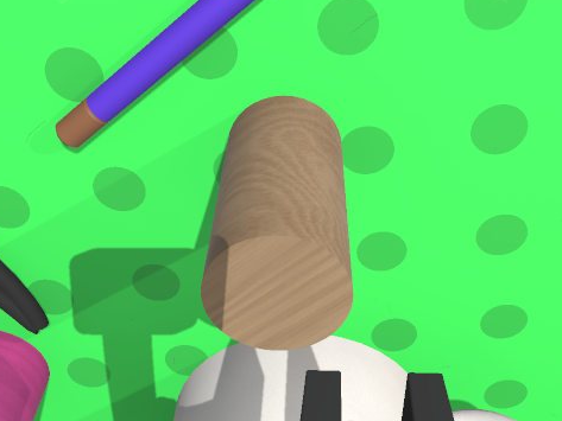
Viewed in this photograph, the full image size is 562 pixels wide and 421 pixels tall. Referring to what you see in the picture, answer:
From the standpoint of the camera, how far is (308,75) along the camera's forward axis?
0.185 meters

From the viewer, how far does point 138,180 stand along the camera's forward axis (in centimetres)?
20.5

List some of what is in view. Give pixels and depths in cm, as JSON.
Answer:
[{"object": "cylinder", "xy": [279, 229], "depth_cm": 13.9}, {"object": "pen", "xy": [180, 40], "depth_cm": 17.2}]

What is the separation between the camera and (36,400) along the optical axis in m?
0.238

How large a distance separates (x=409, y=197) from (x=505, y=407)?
10.0cm

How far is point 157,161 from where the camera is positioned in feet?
0.661

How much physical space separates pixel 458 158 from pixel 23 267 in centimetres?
13.6

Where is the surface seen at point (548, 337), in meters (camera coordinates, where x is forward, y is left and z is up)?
(0.235, -0.089, -0.042)

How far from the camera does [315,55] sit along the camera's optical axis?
18.2 cm

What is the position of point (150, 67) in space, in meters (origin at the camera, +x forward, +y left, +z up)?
(0.176, 0.032, 0.035)

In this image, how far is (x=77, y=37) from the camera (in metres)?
0.181

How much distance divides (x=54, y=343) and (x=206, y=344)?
5.2 centimetres

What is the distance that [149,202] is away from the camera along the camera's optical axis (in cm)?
20.9

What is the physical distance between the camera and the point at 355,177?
7.96 inches
